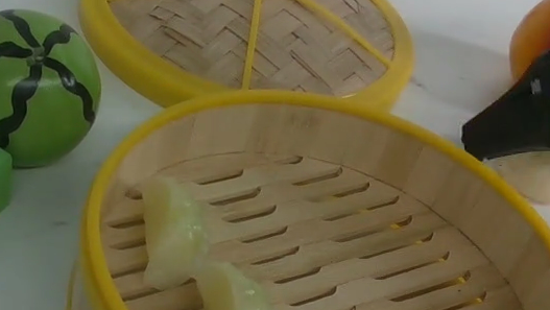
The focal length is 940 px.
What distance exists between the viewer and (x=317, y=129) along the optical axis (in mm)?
493

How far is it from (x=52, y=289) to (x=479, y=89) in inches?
13.78

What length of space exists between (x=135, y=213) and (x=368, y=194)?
12.7 centimetres

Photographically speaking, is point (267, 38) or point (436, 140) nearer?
point (436, 140)

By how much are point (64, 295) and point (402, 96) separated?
28.9cm

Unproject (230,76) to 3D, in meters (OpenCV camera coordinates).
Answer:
(-0.026, -0.045, 0.552)

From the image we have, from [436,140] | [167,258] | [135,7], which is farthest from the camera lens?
[135,7]

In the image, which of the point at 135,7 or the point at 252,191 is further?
the point at 135,7

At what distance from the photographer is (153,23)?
574mm

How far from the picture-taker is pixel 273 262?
0.427 meters

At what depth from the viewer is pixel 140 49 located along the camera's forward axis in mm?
553

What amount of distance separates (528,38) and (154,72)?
0.247 metres

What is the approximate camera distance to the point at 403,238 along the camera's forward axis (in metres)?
0.463

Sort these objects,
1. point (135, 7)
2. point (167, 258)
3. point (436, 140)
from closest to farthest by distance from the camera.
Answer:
point (167, 258) → point (436, 140) → point (135, 7)

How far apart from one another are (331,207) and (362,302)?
0.063 meters

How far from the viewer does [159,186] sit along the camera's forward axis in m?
0.426

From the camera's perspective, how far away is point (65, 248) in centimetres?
44.3

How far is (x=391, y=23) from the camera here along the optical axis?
25.34 inches

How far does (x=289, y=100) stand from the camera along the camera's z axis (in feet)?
1.589

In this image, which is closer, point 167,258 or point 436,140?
point 167,258

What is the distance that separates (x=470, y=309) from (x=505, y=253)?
0.123 feet

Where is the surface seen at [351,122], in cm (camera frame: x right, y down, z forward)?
(3.8, -1.6, 48.9)

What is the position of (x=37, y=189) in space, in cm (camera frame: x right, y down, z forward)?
(-12.0, 1.7, 46.9)
